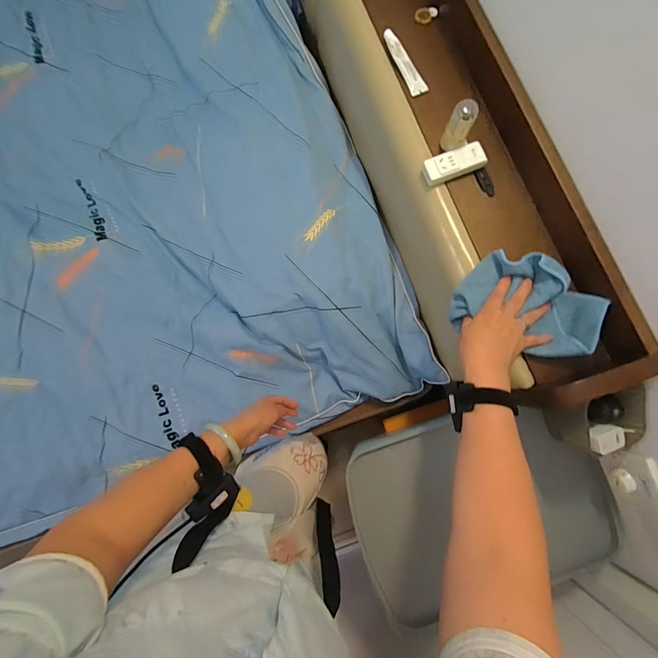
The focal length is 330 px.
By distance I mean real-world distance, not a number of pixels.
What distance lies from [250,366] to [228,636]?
516 millimetres

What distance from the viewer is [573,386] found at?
435mm

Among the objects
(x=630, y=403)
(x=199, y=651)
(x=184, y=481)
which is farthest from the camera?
(x=630, y=403)

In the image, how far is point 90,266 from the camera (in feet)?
2.668

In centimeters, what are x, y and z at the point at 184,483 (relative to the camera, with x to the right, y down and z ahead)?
(-17.6, 18.9, 40.7)

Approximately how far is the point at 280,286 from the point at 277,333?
0.326 ft

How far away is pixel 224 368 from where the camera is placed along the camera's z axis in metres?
0.730

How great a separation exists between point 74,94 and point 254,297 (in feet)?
2.552

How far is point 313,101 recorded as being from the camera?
754 millimetres

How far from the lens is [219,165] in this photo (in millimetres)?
728

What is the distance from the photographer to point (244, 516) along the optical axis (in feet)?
1.729

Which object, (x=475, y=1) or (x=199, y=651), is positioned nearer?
(x=199, y=651)

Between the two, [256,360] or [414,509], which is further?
[256,360]

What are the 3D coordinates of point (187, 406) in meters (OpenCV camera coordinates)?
(-0.317, 0.174, 0.749)

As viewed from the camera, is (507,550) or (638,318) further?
(638,318)

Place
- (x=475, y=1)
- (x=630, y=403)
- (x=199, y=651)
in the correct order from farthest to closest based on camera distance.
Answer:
(x=475, y=1) → (x=630, y=403) → (x=199, y=651)

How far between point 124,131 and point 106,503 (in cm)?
89.1

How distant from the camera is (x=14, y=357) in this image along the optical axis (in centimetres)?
78.5

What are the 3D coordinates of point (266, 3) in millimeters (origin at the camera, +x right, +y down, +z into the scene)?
(-141, -743, 761)

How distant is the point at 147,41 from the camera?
865mm

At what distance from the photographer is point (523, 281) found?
486mm

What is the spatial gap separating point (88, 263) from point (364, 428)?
970mm

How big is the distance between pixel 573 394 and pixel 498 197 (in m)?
0.311
